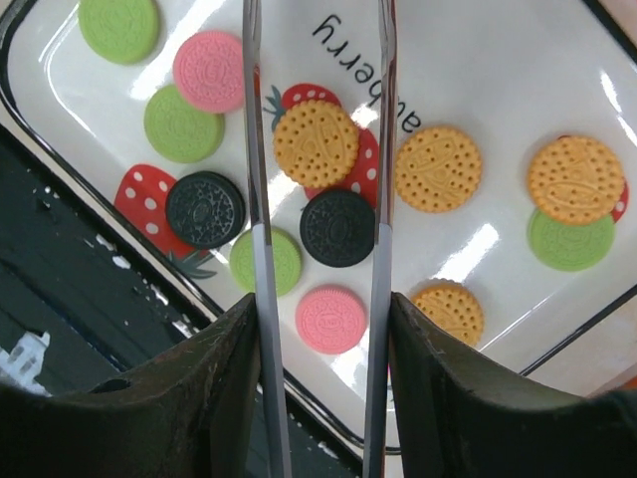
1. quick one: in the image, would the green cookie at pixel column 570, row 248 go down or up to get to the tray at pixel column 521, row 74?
up
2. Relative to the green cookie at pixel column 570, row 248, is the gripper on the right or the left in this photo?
left
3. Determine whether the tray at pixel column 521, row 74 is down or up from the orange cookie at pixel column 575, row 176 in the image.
up
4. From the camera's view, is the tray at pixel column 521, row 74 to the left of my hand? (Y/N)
N
